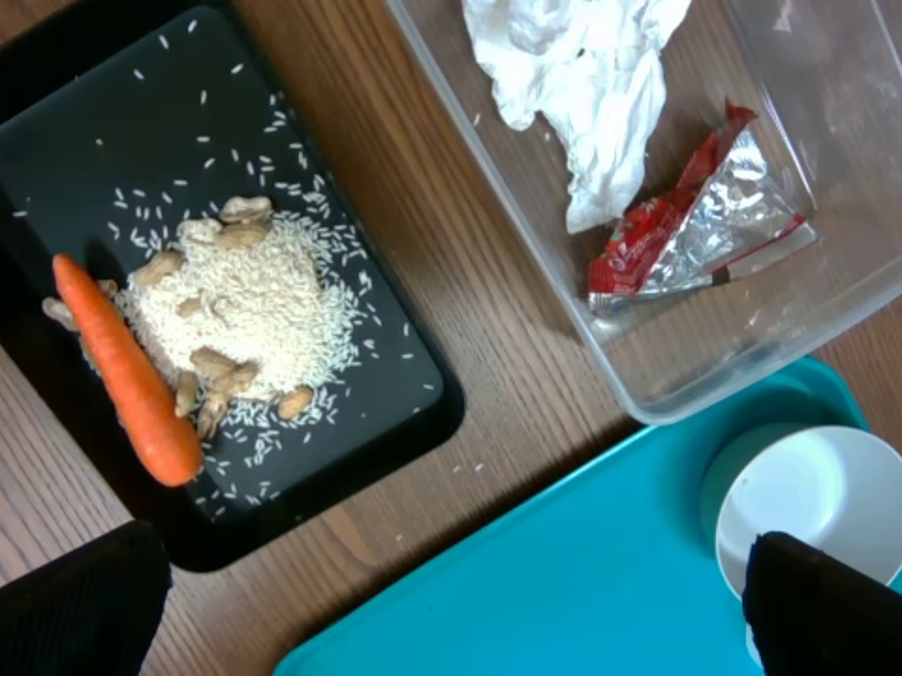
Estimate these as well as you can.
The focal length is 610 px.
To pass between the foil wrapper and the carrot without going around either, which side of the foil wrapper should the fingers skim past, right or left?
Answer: Left.
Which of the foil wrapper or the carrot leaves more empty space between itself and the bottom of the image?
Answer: The foil wrapper.
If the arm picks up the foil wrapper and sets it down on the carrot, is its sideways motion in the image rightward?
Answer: No.
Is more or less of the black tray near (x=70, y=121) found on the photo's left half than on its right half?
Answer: More.
